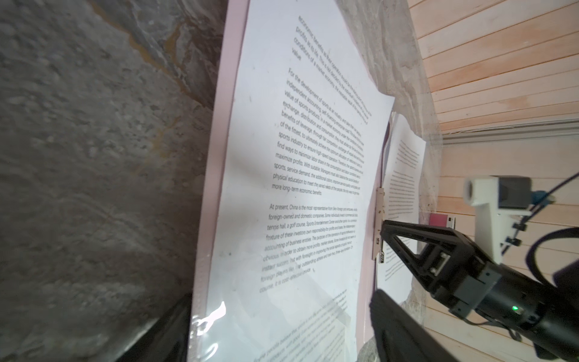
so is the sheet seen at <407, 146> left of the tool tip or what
No.
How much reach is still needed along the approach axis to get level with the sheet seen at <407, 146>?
0.296 meters.
